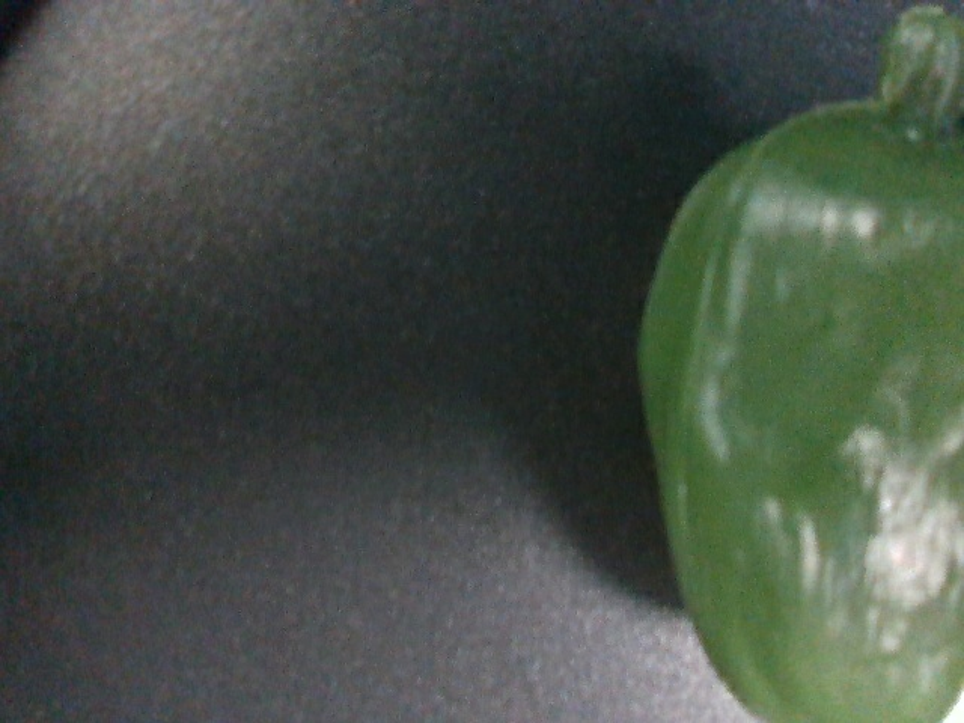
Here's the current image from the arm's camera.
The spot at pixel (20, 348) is 0 in above the table.
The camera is 4 in above the table.
